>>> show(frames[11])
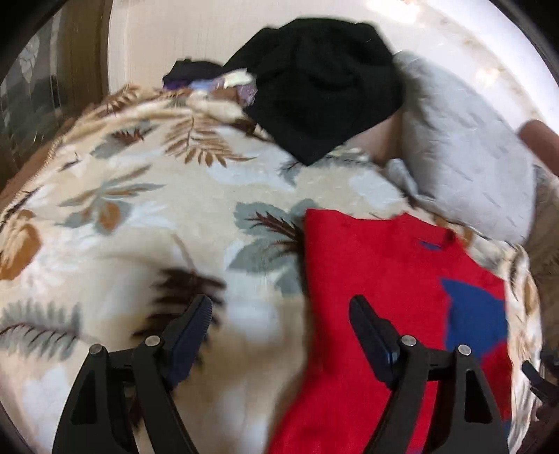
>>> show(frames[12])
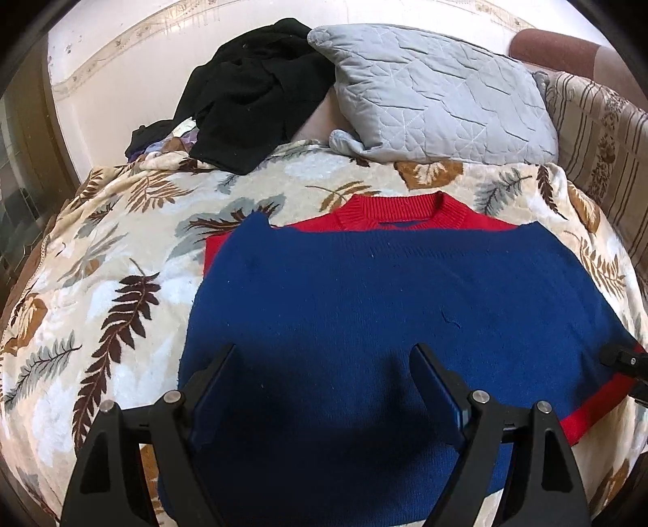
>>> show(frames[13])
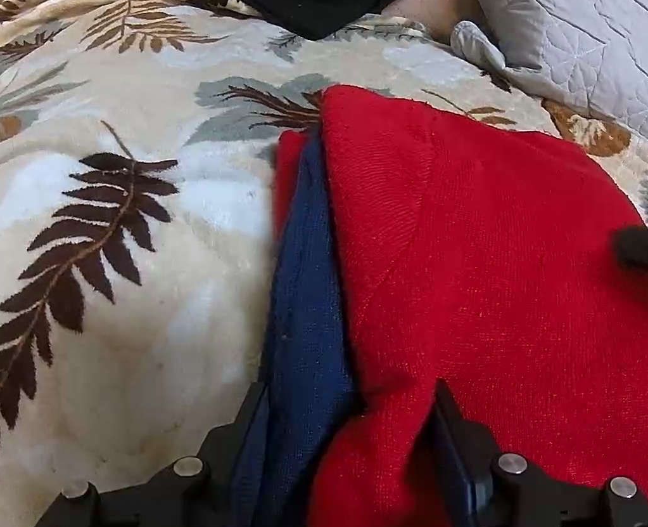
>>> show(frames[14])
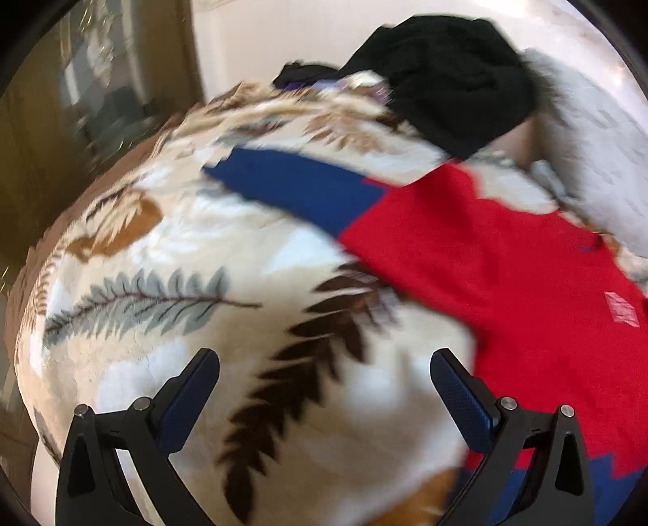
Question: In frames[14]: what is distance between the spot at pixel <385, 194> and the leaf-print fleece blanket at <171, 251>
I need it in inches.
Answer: It's about 8.2 inches.

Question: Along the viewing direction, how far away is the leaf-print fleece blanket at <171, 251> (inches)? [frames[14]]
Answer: Around 7.5 inches.

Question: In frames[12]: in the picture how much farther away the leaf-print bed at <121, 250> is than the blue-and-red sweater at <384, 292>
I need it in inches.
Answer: The leaf-print bed at <121, 250> is farther by 3.2 inches.

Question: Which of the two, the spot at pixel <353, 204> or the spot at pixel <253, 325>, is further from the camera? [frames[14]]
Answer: The spot at pixel <353, 204> is further away.

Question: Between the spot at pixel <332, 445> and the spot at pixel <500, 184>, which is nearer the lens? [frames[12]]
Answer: Going with the spot at pixel <332, 445>.

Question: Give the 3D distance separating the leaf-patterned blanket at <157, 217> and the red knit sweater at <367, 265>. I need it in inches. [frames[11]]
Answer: approx 8.7 inches

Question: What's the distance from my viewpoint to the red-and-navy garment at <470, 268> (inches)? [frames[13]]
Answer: Somewhere near 5.0 inches.

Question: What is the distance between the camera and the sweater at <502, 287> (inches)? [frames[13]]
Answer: Close to 4.9 inches.

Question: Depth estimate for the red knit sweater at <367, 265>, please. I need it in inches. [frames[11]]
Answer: Maybe 8.2 inches.

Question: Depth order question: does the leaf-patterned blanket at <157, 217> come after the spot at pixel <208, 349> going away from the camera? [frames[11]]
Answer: yep

